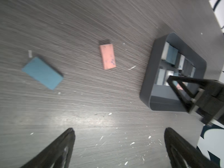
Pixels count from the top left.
Along the viewing direction, how far away is the blue eraser @ <43, 72>? 0.146 meters
the pink eraser @ <107, 56> vs the box @ <151, 69>, which is further away The box
If I'm looking through this camera, how far away is pixel <160, 35>? 0.250 meters
Distance of pixel <45, 42> from the lens? 0.147 meters
What's the depth of pixel <14, 128> in this frame? 0.153 meters
Which is farther away in this picture, pixel <131, 20> or pixel <118, 150>? Pixel <118, 150>
